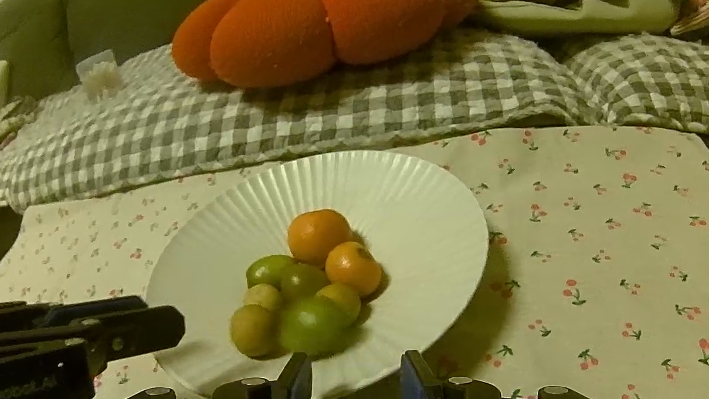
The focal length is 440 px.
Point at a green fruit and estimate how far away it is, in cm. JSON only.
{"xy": [302, 279], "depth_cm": 25.1}
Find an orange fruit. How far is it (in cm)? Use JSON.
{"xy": [315, 234], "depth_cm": 26.7}
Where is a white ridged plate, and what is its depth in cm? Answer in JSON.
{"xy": [419, 220], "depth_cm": 27.5}
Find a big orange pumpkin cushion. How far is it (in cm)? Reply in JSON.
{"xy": [377, 6], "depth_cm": 35.4}
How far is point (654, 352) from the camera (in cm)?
19.2
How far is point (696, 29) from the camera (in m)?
0.36
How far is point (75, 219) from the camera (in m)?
0.45
